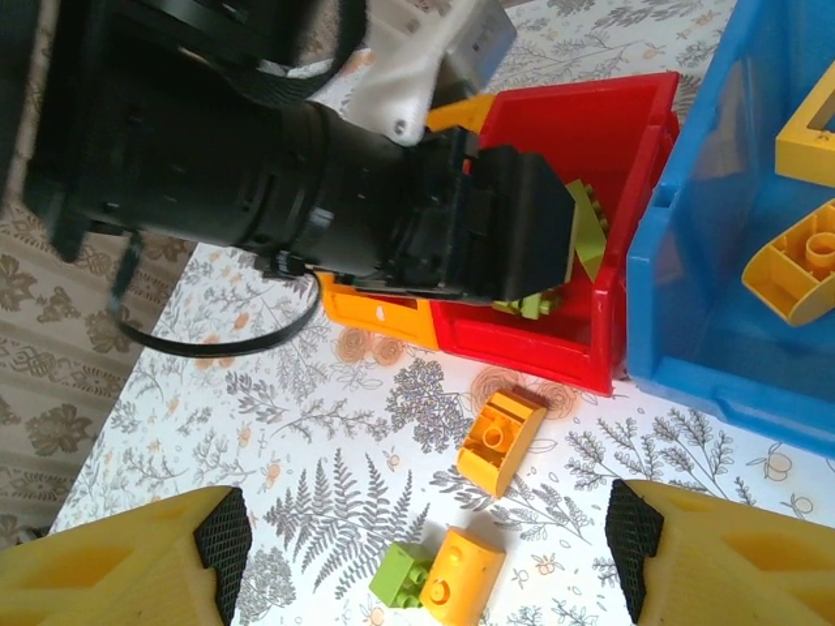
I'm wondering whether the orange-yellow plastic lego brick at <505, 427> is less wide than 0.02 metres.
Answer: no
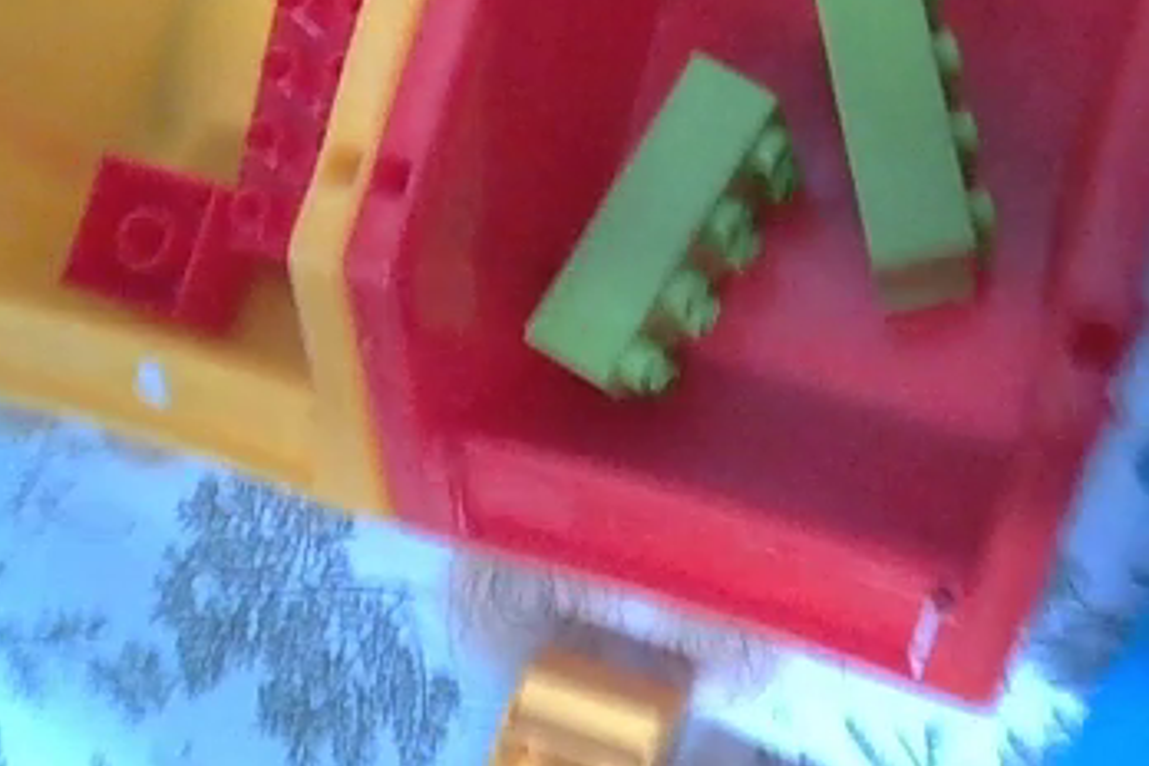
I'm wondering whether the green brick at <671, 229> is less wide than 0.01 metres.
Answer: no
